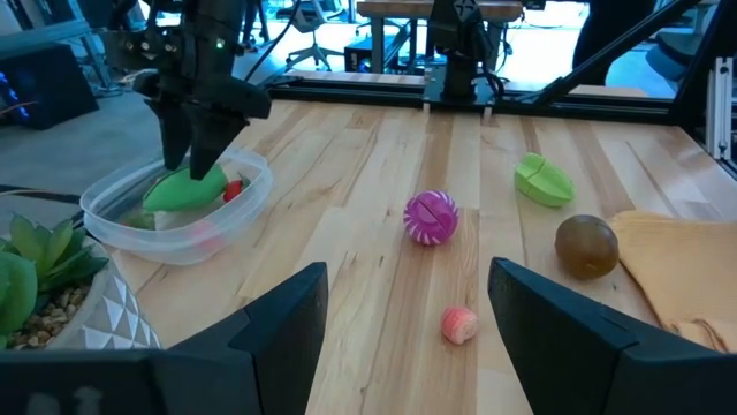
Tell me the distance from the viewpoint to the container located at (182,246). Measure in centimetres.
33.6 cm

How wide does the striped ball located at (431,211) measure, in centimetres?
5.2 cm

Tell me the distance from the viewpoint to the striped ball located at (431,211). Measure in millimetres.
365 mm

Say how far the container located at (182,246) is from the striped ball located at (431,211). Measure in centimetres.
23.3 cm

